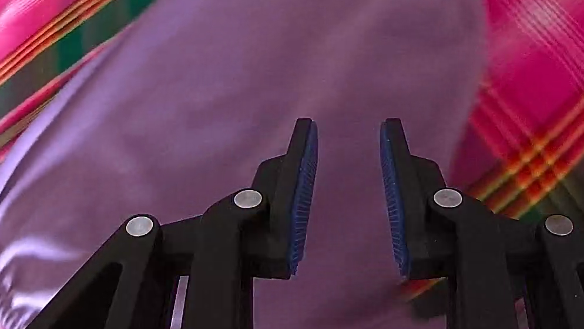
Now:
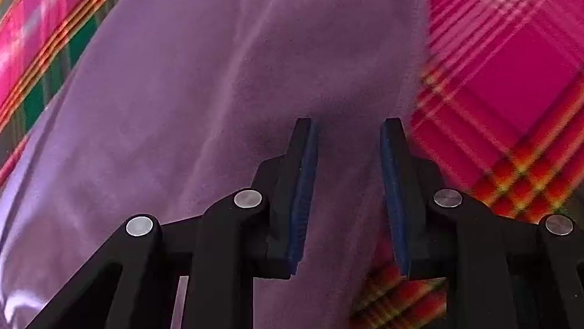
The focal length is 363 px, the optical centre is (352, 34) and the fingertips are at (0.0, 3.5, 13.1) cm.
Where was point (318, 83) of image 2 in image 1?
[396, 77]
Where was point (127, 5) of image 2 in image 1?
out of view
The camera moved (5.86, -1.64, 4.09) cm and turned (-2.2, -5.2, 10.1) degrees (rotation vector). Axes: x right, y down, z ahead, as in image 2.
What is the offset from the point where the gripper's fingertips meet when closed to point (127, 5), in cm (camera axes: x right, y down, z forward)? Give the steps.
In image 1: out of view, so can't triangulate
Estimated depth: about 20.4 cm
Right of the camera: about -14.7 cm
Down from the camera: about -1.9 cm
Offset = (right, down, depth) - fingertips = (-14.7, -1.9, 20.4) - (0.0, 3.5, 13.1) = (-14.7, -5.4, 7.3) cm
Is that point where the fingertips would close? no
